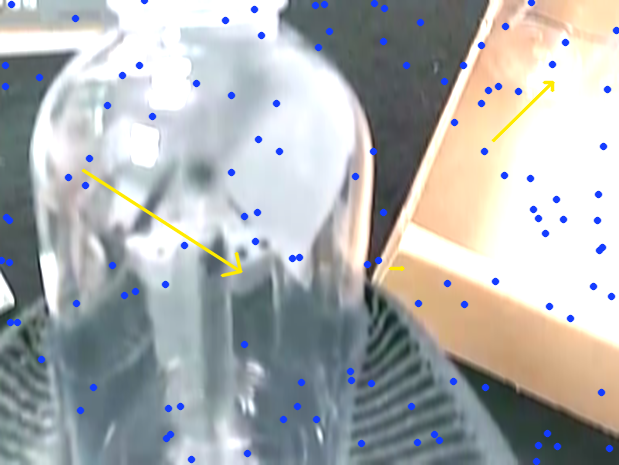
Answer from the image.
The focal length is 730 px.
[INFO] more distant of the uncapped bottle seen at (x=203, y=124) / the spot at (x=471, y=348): spot at (x=471, y=348)
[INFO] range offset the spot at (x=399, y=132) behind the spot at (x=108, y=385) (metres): 0.131
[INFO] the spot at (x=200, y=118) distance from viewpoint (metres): 0.114
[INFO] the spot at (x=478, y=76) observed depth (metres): 0.266
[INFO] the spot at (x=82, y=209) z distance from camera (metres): 0.117
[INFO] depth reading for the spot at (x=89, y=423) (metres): 0.127
